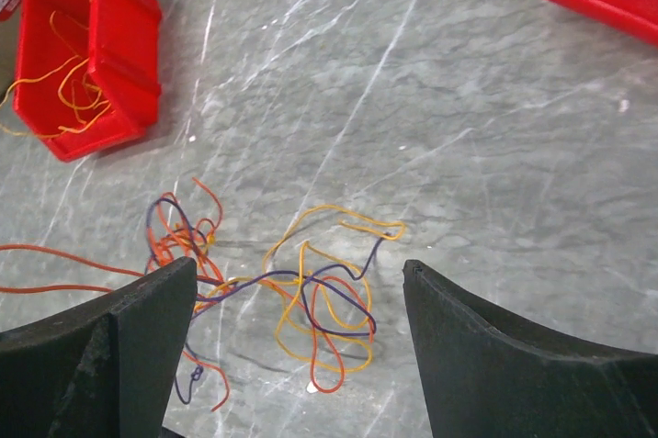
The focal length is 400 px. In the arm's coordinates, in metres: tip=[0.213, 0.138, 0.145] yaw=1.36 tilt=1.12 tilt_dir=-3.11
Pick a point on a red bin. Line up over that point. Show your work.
Red bin: pixel (98, 28)
Spot straight below the gripper: (399, 278)
Error right in the image: about -0.231 m
Error up in the image: about 0.215 m
Image right, in the arm's axes = (cos(yaw), sin(yaw)) = (cos(1.36), sin(1.36)) = (0.209, 0.978)
Image up, in the arm's axes = (-sin(yaw), cos(yaw)) = (-0.978, 0.209)
Move = error right * image right + error up * image up = -0.231 * (0.209, 0.978) + 0.215 * (-0.978, 0.209) = (-0.259, -0.181) m
Target = tip + move = (0.213, 0.138) + (-0.259, -0.181) = (-0.046, -0.043) m
Distance to move = sqrt((-0.259)^2 + (-0.181)^2) = 0.316 m
Already lined up (within 0.02 m)? 0.316 >= 0.02, so no
